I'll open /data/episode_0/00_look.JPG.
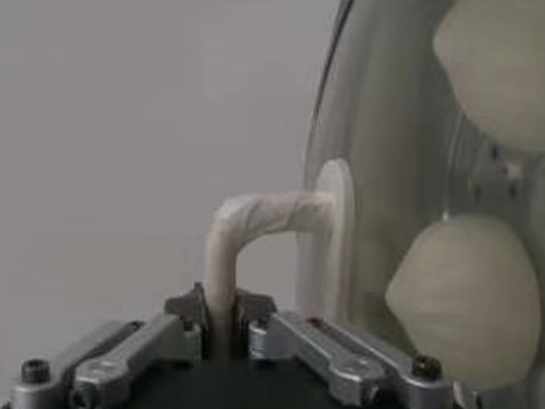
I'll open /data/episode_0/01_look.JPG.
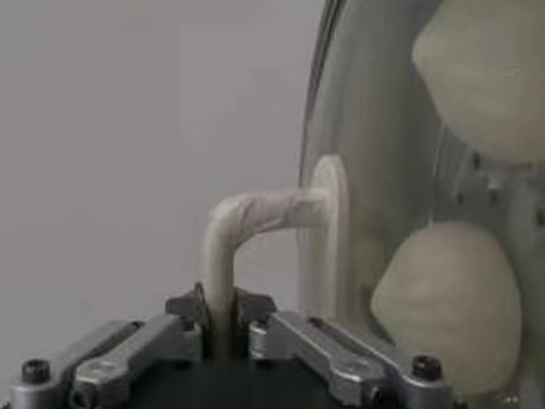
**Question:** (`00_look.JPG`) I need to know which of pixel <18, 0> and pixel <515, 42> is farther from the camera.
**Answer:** pixel <18, 0>

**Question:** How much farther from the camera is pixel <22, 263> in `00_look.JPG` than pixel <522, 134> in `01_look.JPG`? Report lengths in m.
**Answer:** 0.225 metres

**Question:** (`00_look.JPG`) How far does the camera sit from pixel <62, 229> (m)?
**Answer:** around 0.447 metres

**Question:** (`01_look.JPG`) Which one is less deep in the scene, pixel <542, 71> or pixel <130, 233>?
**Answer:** pixel <542, 71>

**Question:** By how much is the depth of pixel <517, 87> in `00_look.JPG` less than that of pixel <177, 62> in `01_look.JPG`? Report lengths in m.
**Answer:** 0.256 metres

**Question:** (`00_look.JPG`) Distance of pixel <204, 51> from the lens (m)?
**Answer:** around 0.469 metres

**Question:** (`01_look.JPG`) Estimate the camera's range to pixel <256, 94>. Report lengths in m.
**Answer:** around 0.483 metres

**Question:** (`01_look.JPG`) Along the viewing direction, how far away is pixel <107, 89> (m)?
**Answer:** around 0.455 metres

